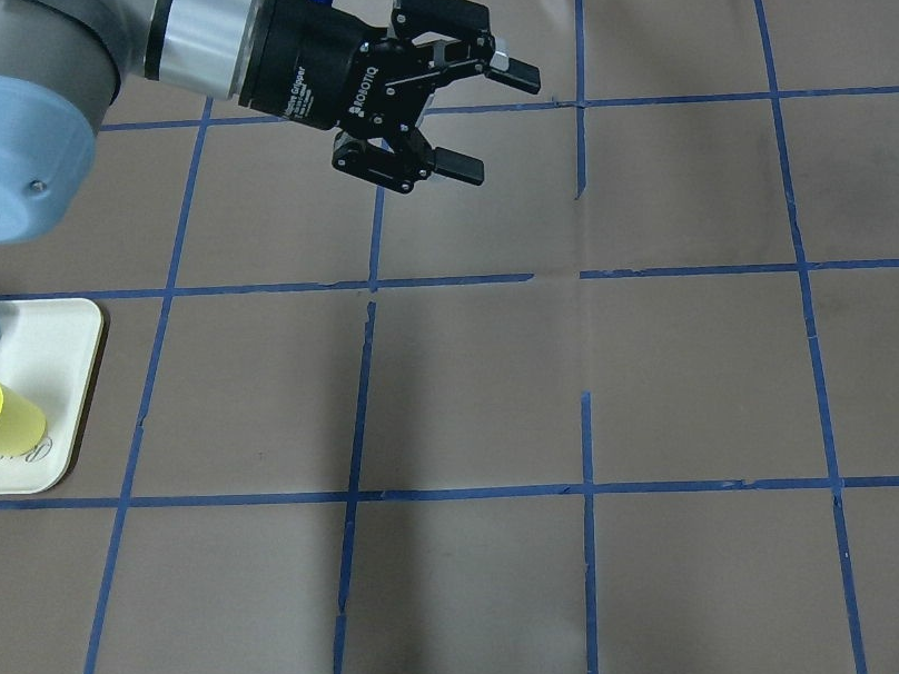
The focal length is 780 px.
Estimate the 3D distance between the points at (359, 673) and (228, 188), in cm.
57.9
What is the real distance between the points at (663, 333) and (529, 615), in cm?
31.8
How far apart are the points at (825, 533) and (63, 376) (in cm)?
83.1
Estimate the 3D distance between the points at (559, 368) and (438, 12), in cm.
45.8
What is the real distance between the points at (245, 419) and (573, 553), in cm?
37.8
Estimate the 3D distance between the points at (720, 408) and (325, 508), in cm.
41.9
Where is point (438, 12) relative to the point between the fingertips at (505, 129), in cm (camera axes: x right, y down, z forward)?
-3.3, -5.2, -8.5
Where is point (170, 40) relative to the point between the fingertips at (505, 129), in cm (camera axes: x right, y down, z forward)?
-17.3, -2.4, -12.0
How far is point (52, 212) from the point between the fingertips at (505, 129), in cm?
27.9
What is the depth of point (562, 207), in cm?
91.9
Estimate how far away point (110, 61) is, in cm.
39.8
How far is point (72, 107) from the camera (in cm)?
36.3
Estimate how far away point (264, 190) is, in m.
0.953
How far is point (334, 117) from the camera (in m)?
0.476
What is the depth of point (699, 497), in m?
0.776
